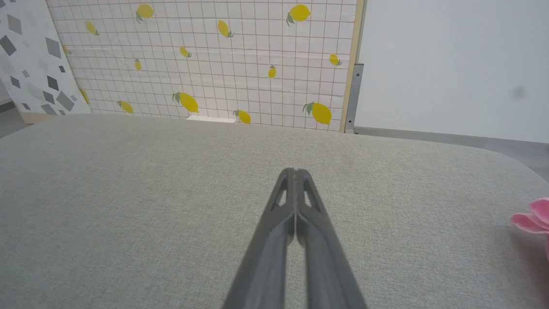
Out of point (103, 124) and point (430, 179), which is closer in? point (430, 179)
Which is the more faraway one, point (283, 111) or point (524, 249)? point (283, 111)
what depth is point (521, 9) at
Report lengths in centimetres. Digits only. 75.3
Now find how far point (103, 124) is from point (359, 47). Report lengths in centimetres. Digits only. 90.0
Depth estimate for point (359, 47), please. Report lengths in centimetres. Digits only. 93.7
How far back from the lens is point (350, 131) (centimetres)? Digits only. 107.7
